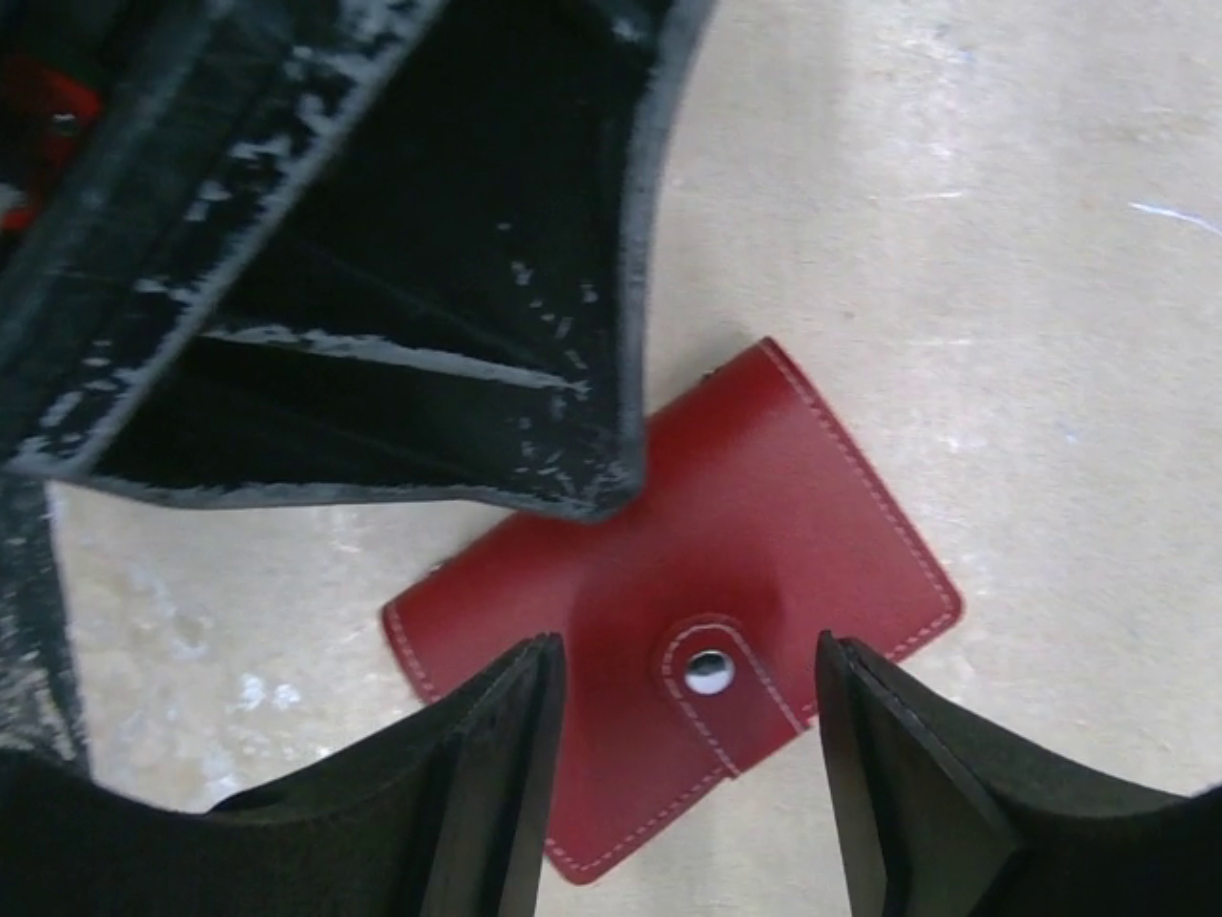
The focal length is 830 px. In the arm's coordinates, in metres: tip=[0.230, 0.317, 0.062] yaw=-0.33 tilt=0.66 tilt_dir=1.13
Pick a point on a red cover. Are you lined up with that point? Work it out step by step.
Red cover: pixel (762, 553)
Where the gripper would land, going straight down: (679, 635)
Error right in the picture: about 0.018 m
Error up in the picture: about 0.017 m
Picture right, in the arm's axes = (cos(yaw), sin(yaw)) = (cos(-0.33), sin(-0.33)) = (0.946, -0.324)
Picture up, in the arm's axes = (-sin(yaw), cos(yaw)) = (0.324, 0.946)
Move = error right * picture right + error up * picture up = 0.018 * (0.946, -0.324) + 0.017 * (0.324, 0.946) = (0.023, 0.010) m
Target = tip + move = (0.230, 0.317) + (0.023, 0.010) = (0.253, 0.327) m
Length of the move = sqrt(0.023^2 + 0.010^2) = 0.025 m
Lined up (within 0.02 m)? 0.025 >= 0.02, so no
